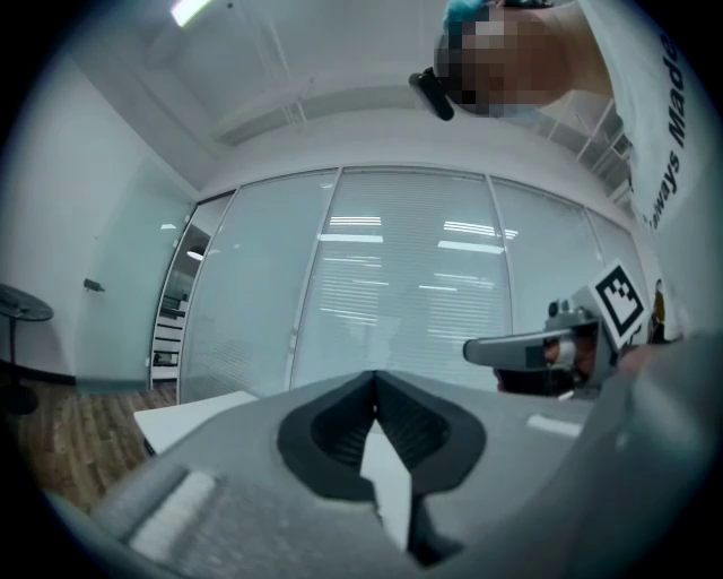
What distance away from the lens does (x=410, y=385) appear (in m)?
0.082

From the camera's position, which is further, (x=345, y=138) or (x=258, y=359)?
(x=345, y=138)

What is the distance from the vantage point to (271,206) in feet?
3.873

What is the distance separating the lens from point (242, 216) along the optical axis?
1.214 m

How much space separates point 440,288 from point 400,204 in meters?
0.591

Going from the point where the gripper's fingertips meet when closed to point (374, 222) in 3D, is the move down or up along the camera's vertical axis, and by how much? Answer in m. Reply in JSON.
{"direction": "up", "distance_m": 0.448}

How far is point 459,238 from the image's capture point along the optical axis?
883 millimetres

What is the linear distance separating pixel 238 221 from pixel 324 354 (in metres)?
1.328

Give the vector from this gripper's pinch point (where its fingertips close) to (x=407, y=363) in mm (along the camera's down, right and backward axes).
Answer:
(280, 177, -597)

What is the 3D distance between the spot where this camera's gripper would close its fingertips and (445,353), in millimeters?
727

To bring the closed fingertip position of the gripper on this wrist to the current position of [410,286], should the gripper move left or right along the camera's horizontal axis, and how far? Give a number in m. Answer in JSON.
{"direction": "right", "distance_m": 0.214}

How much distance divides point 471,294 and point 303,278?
89.0 centimetres

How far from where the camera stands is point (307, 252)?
0.965 m

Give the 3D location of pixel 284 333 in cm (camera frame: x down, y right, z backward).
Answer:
(23.4, -42.5, -82.9)

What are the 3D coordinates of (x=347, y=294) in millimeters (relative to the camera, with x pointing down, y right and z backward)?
(31, -90, -845)

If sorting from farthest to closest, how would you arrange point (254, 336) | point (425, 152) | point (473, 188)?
point (425, 152)
point (473, 188)
point (254, 336)

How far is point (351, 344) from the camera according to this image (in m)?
0.765

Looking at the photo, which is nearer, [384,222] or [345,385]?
[345,385]

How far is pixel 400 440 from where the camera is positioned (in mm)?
74

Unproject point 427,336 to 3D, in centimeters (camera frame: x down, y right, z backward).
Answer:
(21.9, 28.3, -73.5)

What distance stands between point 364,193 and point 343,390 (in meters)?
1.210

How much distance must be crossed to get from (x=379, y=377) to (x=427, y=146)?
178.0 cm

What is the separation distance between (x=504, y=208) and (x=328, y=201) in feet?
4.056

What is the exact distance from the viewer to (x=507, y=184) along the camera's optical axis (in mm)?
992

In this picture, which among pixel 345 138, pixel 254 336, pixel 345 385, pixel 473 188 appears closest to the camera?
pixel 345 385

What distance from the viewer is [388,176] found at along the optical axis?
1.112 meters
